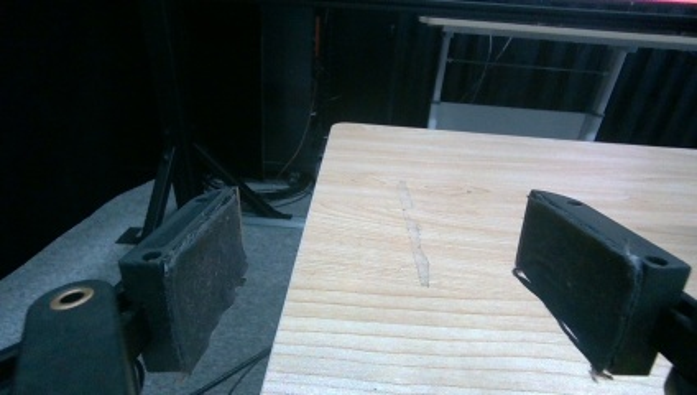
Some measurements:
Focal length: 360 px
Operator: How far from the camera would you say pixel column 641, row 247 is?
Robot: Roughly 7 centimetres.
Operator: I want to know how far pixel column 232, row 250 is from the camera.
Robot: It's about 9 centimetres away.
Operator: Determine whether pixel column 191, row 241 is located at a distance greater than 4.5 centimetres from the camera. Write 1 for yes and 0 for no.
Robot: 1
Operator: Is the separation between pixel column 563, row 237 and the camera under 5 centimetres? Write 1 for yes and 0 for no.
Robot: 0
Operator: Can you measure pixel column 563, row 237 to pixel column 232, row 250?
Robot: Estimated: 8 centimetres.
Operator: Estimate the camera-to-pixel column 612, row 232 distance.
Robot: About 8 centimetres from the camera.
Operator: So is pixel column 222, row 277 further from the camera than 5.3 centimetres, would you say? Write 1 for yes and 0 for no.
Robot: 1
